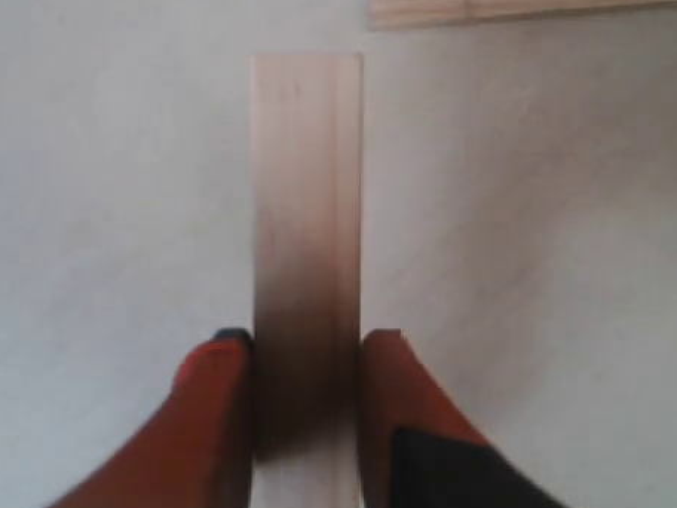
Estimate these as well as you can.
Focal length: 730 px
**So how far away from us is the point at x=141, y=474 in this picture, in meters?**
Maybe 0.074 m.

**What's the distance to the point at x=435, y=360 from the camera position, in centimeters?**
Roughly 18.3 cm from the viewpoint.

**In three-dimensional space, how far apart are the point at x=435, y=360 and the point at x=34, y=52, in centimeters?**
Around 12.7 cm, point to point.

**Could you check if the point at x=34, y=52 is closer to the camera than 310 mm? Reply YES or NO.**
YES

